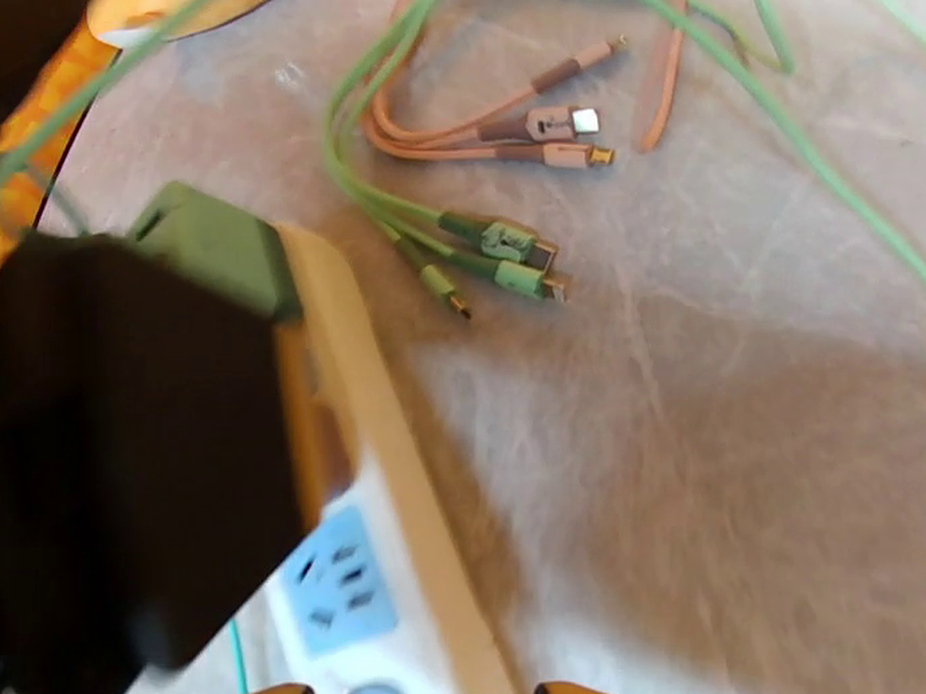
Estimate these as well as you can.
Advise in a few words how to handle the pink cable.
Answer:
Grip the connector housing, don't yank the cord.
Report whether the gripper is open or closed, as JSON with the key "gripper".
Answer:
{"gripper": "open"}
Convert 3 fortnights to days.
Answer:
42 days
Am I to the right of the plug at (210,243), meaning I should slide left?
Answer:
yes
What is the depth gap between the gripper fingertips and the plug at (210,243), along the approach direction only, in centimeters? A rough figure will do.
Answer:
Roughly 8 cm.
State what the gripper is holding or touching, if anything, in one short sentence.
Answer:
The gripper doesn't appear to be holding anything, though only its tips may be in view.
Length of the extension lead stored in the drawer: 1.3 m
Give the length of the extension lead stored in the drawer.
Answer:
1.3 m
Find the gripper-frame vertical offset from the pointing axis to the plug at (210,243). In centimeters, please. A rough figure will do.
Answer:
Estimate: 6 cm up.
